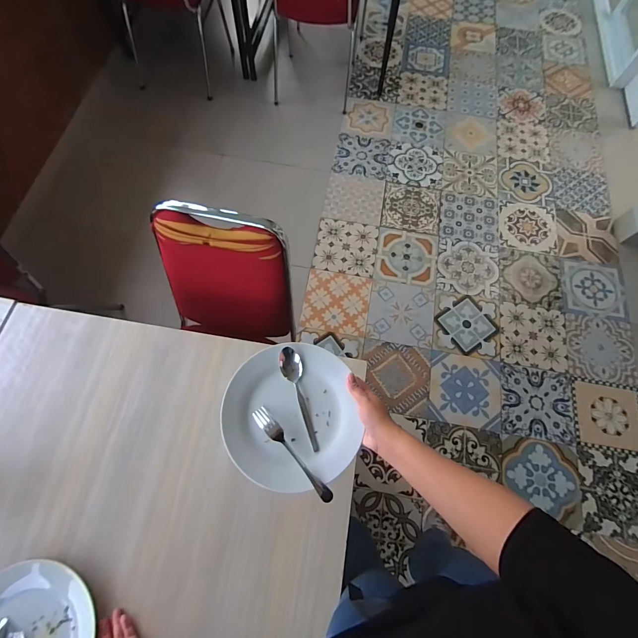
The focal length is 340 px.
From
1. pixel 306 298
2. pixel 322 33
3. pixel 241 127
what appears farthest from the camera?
pixel 322 33

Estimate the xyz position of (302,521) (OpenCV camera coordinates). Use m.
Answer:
(-0.030, 0.377, 0.635)

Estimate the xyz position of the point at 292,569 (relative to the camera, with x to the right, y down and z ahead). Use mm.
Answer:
(-47, 450, 611)

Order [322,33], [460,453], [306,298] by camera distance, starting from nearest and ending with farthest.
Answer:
1. [460,453]
2. [306,298]
3. [322,33]

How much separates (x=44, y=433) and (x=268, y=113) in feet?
6.470

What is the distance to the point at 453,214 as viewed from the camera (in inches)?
70.19

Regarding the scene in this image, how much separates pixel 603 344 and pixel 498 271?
548 mm

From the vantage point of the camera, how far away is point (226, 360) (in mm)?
741

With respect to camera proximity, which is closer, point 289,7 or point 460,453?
point 460,453

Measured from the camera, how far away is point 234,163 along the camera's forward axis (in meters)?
1.836

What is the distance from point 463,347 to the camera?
1.517 meters

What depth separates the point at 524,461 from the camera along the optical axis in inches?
53.31

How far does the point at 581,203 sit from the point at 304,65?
5.863 ft

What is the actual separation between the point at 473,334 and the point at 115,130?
2.165m

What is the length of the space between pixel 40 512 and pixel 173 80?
7.273ft

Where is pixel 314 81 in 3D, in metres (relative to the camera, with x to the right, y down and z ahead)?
(-0.025, -1.433, 2.050)

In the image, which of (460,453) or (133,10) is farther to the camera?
(133,10)

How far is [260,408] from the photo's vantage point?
0.557m

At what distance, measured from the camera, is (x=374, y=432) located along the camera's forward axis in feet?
1.698

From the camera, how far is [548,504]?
4.242ft

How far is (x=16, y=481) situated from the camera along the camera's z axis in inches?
25.18

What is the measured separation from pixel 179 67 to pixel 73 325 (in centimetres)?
187.1

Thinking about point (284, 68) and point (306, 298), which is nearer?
point (306, 298)
